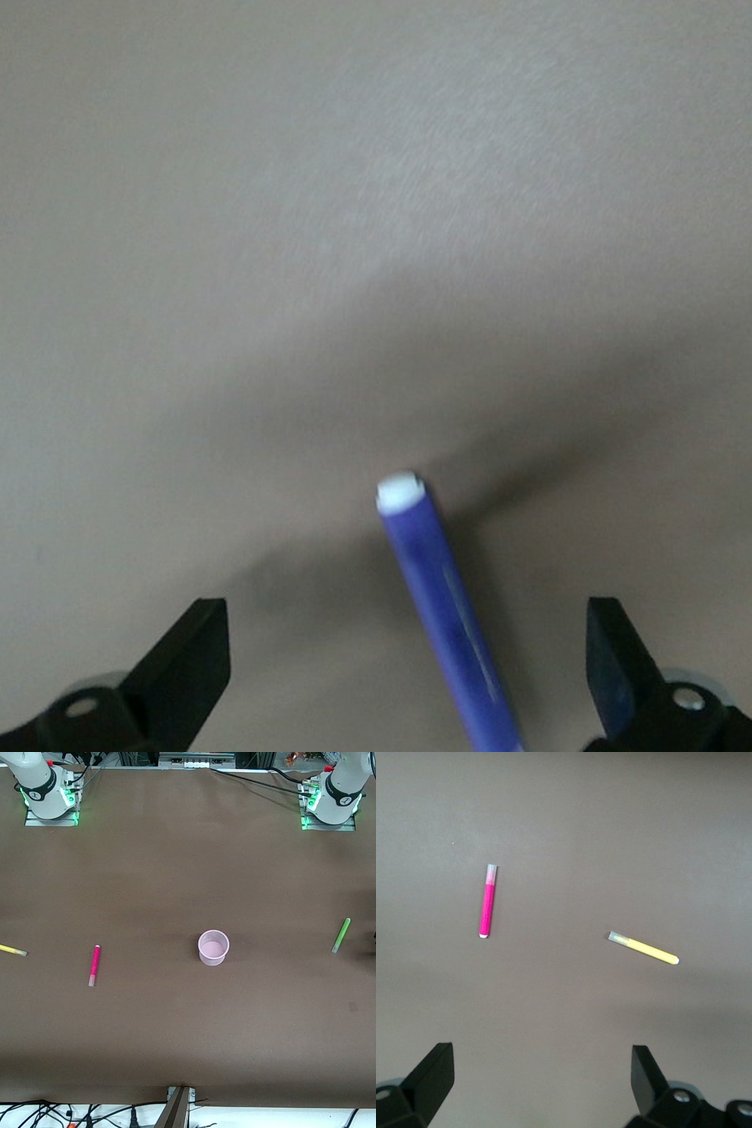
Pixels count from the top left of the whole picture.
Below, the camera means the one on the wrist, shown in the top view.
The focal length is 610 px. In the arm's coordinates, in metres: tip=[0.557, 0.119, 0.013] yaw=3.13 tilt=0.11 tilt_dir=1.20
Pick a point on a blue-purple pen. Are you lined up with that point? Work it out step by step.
Blue-purple pen: pixel (446, 603)
Spot straight below the gripper: (413, 587)
Offset right in the image ≈ 0.009 m
Offset up in the image ≈ -0.005 m
Image right, in the arm's axes = (cos(yaw), sin(yaw)) = (cos(3.13), sin(3.13)) = (-1.000, 0.012)
Image up, in the arm's axes = (-sin(yaw), cos(yaw)) = (-0.012, -1.000)
Move = offset right × image right + offset up × image up = 0.009 × (-1.000, 0.012) + (-0.005) × (-0.012, -1.000) = (-0.009, 0.005) m
Target = tip + move = (0.557, 0.119) + (-0.009, 0.005) = (0.548, 0.124) m
Distance to move = √((-0.009)² + 0.005²) = 0.010 m
Lined up (within 0.02 m)? 0.010 < 0.02, so yes
